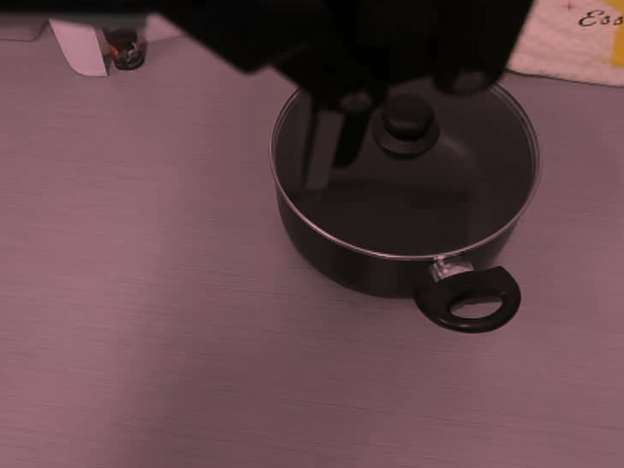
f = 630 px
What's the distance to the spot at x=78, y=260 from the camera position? 65.1 cm
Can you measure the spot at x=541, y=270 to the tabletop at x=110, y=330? 43.7 cm
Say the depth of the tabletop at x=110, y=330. 60.9 cm
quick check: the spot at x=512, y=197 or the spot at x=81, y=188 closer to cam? the spot at x=512, y=197
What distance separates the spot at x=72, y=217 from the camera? 68.0 cm
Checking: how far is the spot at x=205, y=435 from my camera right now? 55.9 cm
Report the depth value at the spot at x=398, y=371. 59.7 cm
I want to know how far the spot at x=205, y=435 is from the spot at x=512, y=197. 35.2 cm
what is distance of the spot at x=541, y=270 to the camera 65.9 cm
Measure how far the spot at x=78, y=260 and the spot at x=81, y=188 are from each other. 9.7 cm
